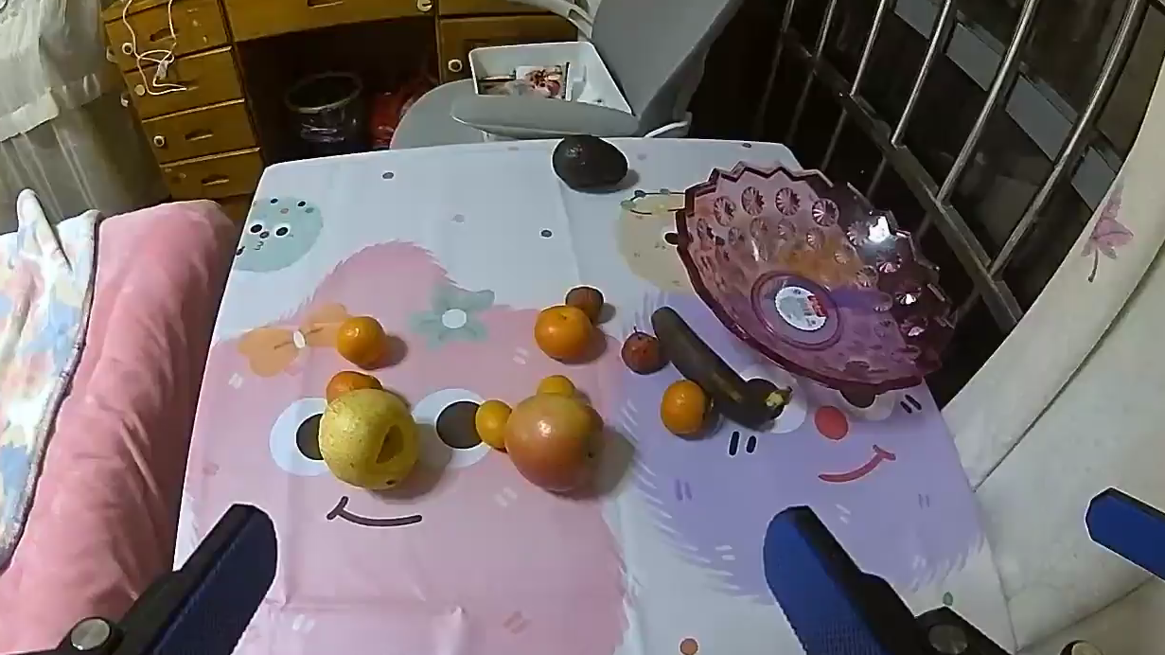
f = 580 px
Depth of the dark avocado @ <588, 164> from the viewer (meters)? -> 0.578
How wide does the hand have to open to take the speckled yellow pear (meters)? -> 0.068
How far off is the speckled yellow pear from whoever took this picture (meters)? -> 0.366
